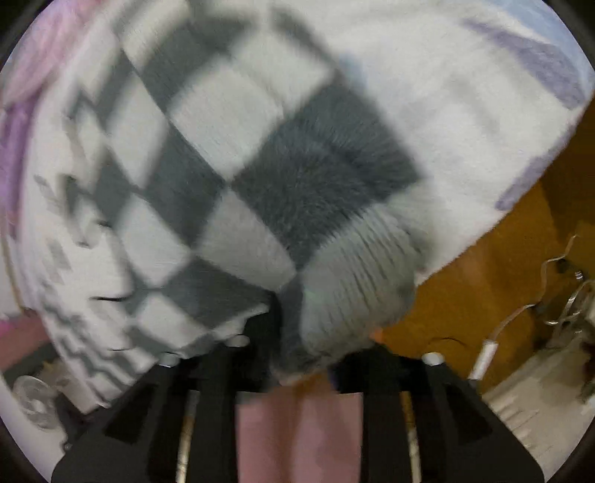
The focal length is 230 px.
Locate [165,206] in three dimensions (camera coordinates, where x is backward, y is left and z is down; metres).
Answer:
(-0.135, 0.089, -0.025)

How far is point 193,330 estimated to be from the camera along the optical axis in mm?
166

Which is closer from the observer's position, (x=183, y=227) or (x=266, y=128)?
(x=266, y=128)

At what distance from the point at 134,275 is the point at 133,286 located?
0.013 metres

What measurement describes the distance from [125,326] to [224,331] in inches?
5.41

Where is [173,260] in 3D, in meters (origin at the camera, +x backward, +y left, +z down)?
(-0.148, 0.089, 0.013)

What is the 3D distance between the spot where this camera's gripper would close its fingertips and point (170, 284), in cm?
10.1

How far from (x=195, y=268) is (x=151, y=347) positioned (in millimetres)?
133

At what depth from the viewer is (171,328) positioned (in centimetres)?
17.1

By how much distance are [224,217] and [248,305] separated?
61 millimetres

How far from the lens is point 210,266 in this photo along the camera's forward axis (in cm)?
14.5

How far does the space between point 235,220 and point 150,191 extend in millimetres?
68

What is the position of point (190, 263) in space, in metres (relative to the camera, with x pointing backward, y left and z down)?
(-0.146, 0.074, 0.014)

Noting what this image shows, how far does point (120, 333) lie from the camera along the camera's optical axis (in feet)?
0.632

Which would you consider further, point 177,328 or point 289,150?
point 177,328

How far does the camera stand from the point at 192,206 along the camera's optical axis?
0.437 feet

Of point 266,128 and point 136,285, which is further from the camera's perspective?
point 136,285

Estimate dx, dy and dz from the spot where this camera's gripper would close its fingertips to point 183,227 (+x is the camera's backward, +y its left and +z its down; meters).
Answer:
(-0.009, 0.076, -0.046)

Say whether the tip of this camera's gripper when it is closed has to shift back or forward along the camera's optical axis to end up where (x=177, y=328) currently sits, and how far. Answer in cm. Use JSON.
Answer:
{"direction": "forward", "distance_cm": 4.0}

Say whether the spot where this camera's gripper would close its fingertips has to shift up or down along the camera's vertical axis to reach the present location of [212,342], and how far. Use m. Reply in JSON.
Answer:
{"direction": "down", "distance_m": 0.044}

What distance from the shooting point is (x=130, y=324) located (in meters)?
0.183

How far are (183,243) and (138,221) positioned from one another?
4.5 centimetres

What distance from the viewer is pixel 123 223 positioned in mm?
144

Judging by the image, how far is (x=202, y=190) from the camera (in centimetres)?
12.9

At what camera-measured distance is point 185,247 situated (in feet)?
0.469
